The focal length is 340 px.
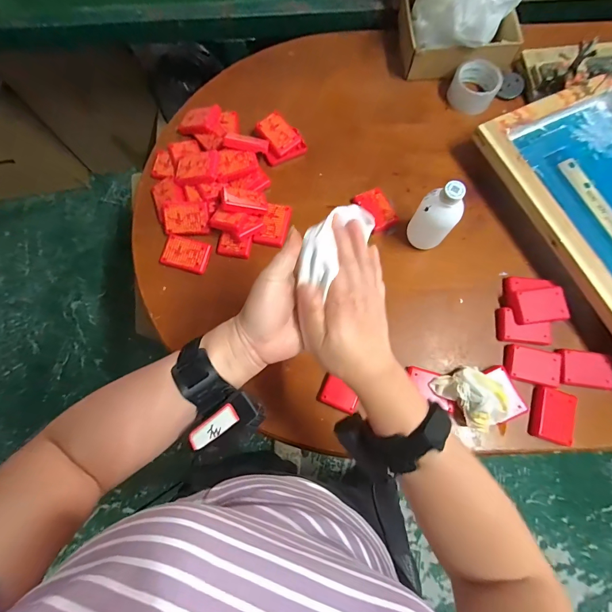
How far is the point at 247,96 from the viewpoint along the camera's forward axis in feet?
2.307

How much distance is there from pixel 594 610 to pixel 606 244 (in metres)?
1.284

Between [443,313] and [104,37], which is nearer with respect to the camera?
[443,313]

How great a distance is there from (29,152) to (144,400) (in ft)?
5.704

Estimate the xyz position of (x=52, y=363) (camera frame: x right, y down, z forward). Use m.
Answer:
(-0.997, 0.225, 1.326)

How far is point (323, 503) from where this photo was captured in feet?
1.117

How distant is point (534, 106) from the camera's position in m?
0.603

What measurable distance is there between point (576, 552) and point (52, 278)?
2.198 meters

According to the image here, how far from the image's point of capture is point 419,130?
2.185 ft

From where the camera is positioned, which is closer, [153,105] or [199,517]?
[199,517]

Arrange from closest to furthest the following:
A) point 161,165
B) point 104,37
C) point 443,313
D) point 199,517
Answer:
point 199,517 < point 443,313 < point 161,165 < point 104,37

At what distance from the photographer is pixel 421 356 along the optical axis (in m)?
0.559

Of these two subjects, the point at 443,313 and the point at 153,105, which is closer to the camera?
the point at 443,313

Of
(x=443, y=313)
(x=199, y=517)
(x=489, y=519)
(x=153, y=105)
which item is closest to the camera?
(x=199, y=517)

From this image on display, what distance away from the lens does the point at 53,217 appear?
59.00 inches

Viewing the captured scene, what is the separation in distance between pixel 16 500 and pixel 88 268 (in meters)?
1.522

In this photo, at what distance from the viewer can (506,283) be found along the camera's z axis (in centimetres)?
58.5

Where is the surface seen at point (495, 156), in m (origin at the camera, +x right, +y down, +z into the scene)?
(0.337, -0.266, 0.599)

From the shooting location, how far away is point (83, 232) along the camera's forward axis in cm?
149.1

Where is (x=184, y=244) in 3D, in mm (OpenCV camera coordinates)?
(-216, -109, 600)

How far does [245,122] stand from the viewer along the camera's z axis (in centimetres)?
69.4

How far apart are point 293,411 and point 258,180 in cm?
41.8

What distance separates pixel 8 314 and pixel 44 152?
0.725m
